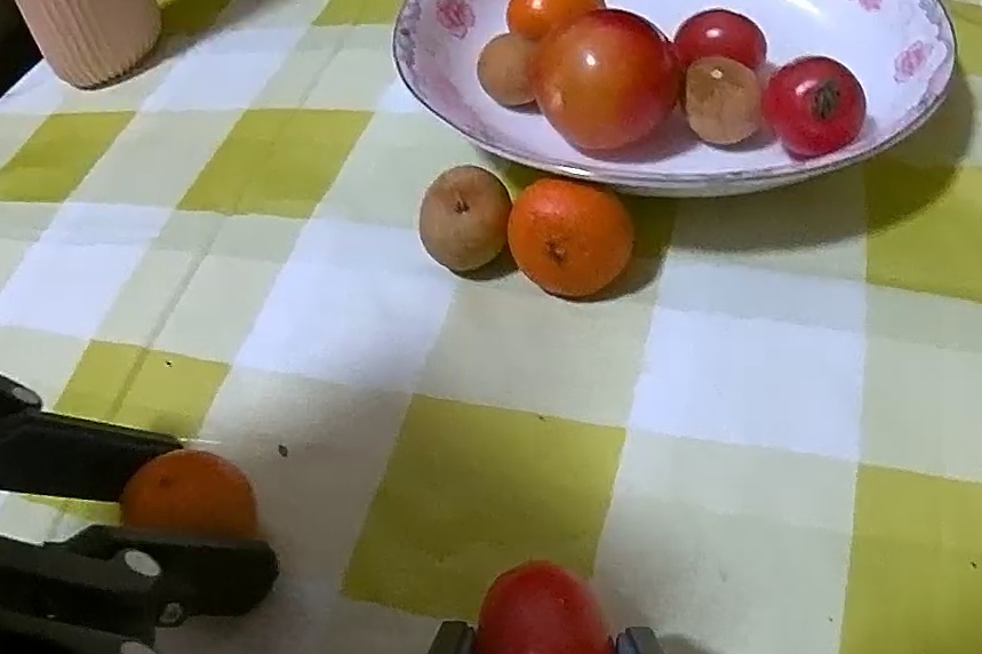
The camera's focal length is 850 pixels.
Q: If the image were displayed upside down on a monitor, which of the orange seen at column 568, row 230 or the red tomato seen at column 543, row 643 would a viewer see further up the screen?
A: the red tomato
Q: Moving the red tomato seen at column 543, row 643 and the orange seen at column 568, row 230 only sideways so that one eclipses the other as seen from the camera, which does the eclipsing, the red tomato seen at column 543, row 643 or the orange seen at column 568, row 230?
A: the red tomato
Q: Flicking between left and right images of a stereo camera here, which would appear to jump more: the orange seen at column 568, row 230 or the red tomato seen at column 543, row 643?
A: the red tomato
